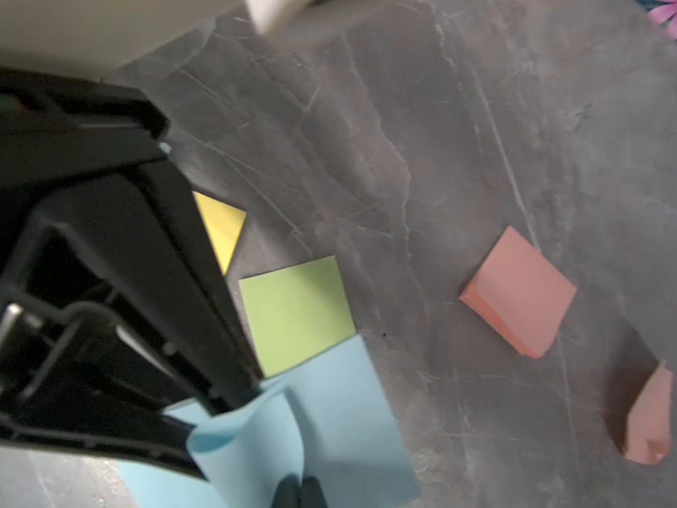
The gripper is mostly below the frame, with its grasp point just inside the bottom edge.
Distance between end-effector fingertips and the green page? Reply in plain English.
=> The separation between the fingertips and the green page measures 19.0 centimeters.
